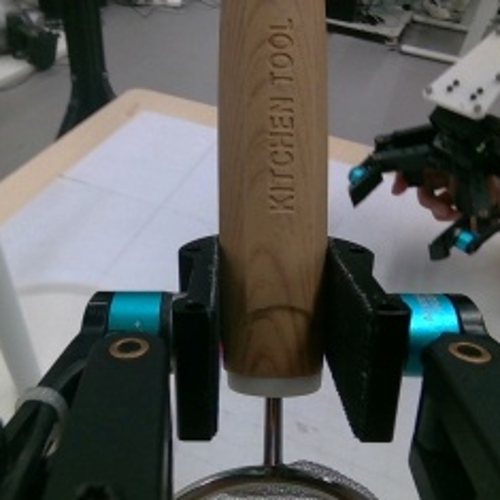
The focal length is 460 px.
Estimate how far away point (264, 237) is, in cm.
9.7
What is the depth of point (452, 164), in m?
0.402
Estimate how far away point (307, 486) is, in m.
0.087
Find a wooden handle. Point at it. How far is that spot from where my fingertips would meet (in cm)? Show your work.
Where the fingertips would meet: at (267, 286), depth: about 11.4 cm
Wooden handle: at (273, 94), depth: about 9.5 cm
Ahead = object depth - fingertip depth = 9.5 - 11.4 = -1.9 cm
Right of the fingertips: about 0.0 cm
Down from the fingertips: about -4.1 cm
Distance = sqrt(ahead^2 + right^2 + down^2) = sqrt((-1.9)^2 + 0.0^2 + (-4.1)^2) = 4.5 cm
